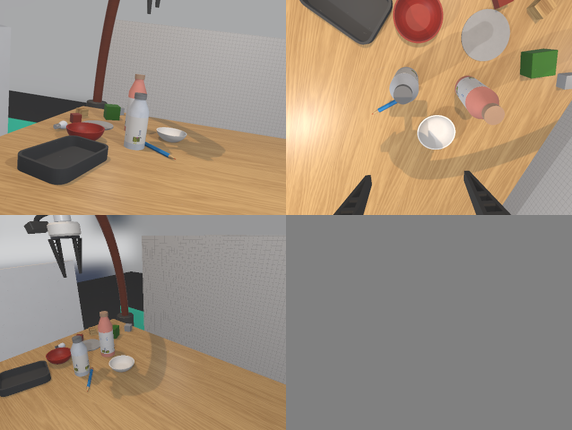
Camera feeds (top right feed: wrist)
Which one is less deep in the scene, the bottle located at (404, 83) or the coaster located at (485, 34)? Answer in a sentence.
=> Of the bottle located at (404, 83) and the coaster located at (485, 34), the one in front from the camera's view is the bottle.
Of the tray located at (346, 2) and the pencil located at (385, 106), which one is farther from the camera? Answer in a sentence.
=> Comparing how far the pencil located at (385, 106) and the tray located at (346, 2) are from the camera, the farther is the pencil.
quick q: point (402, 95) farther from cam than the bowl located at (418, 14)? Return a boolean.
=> false
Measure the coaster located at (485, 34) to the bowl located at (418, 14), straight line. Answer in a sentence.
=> The Euclidean distance from the coaster located at (485, 34) to the bowl located at (418, 14) measures 14.2 centimetres.
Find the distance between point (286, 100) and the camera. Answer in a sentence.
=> Measured from the camera, point (286, 100) is 44.5 centimetres away.
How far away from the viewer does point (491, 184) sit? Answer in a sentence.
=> The z-distance from the camera to point (491, 184) is 55.4 centimetres.
